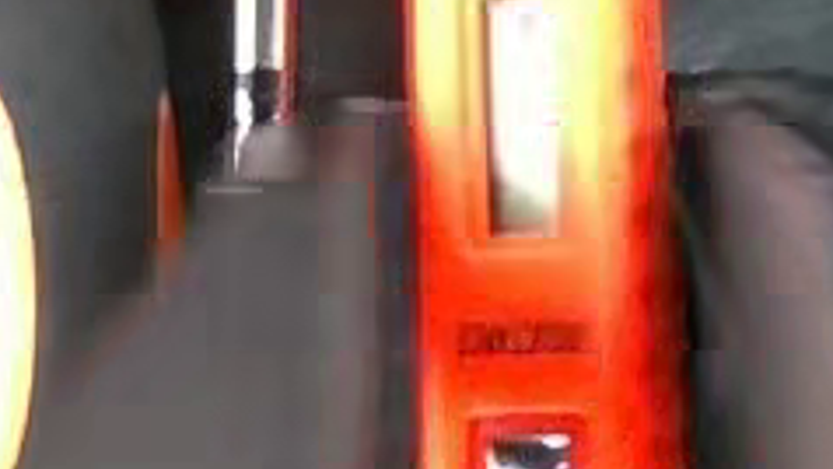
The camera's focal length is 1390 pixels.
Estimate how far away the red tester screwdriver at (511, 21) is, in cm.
9.5
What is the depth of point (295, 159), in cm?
9.0
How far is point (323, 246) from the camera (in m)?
0.081
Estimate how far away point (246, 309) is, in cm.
7.6
